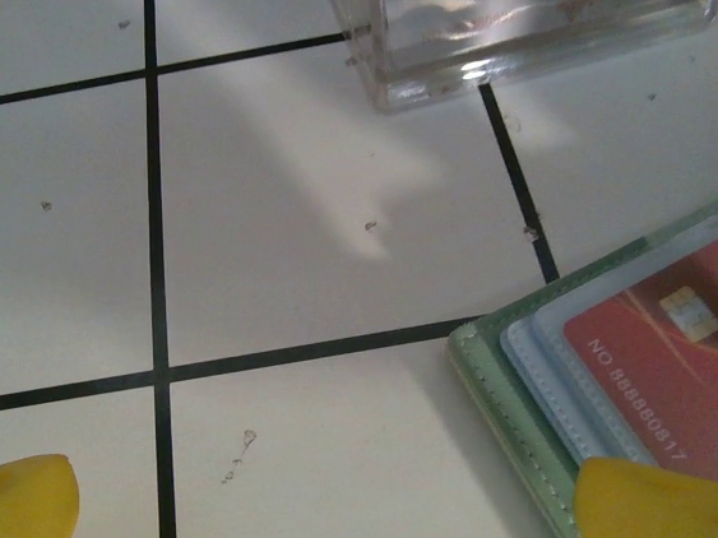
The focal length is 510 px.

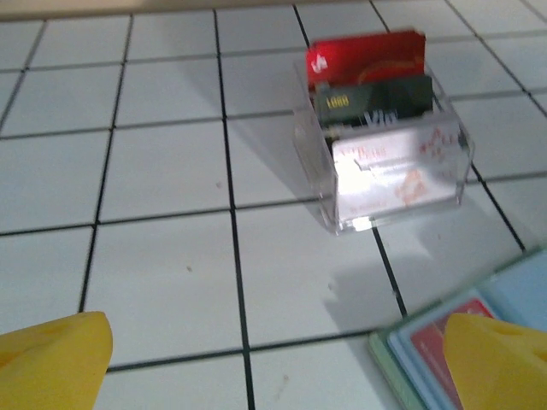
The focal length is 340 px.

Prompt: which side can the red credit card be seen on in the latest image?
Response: Right

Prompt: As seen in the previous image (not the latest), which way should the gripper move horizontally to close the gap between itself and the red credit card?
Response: Right

